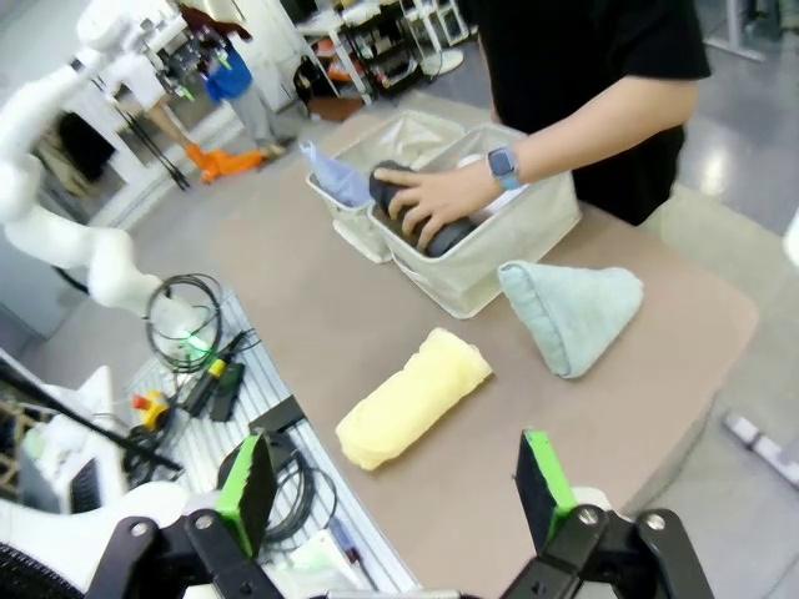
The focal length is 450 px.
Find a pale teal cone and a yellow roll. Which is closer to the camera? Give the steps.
Pale teal cone: pixel (568, 313), depth ≈ 50.0 cm
Yellow roll: pixel (412, 397), depth ≈ 58.3 cm
Depths: 50.0 < 58.3
Closer to the camera: pale teal cone
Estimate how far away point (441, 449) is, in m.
0.595
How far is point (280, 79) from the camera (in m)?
3.766
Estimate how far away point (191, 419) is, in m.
1.028
